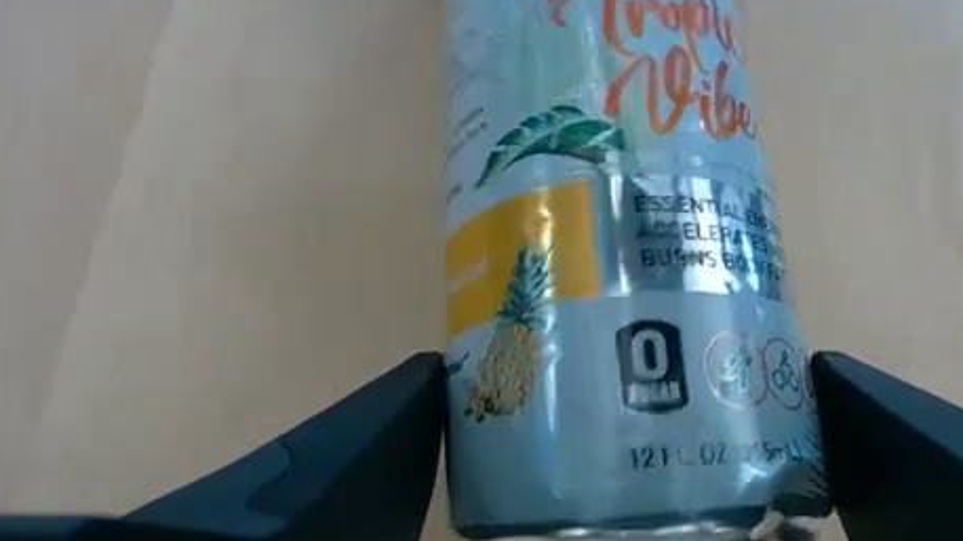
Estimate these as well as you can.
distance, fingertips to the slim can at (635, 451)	2.9 cm
